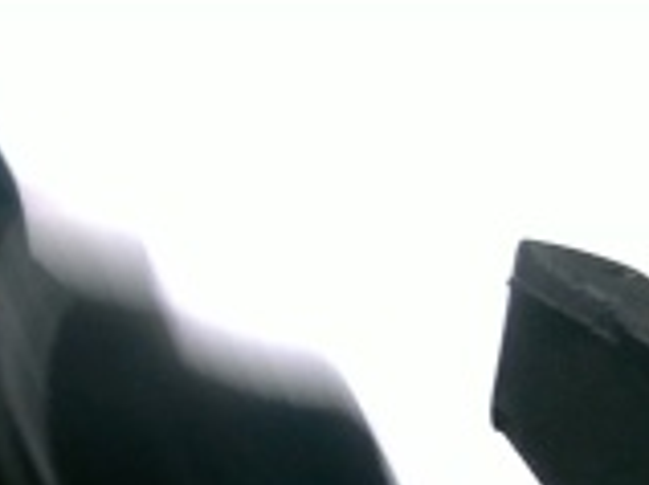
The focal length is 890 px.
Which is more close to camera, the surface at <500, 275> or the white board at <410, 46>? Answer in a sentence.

Measured from the camera, the closer of the surface at <500, 275> and the white board at <410, 46> is the surface at <500, 275>.

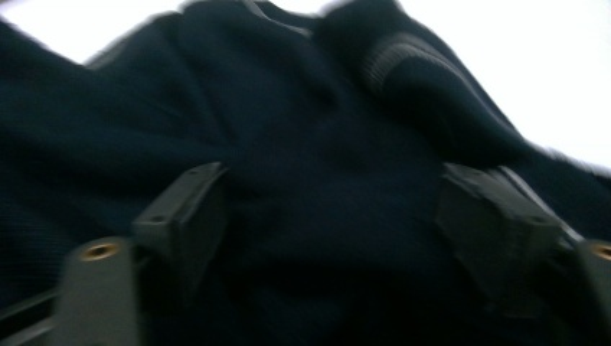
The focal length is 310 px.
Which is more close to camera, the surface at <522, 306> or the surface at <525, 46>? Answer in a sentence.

Measured from the camera, the closer of the surface at <522, 306> and the surface at <525, 46> is the surface at <522, 306>.

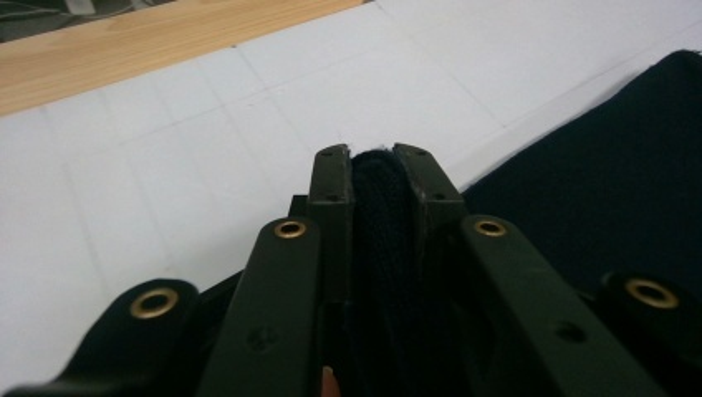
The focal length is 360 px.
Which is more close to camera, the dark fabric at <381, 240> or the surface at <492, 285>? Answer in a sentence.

Measured from the camera, the closer of the dark fabric at <381, 240> and the surface at <492, 285> is the surface at <492, 285>.

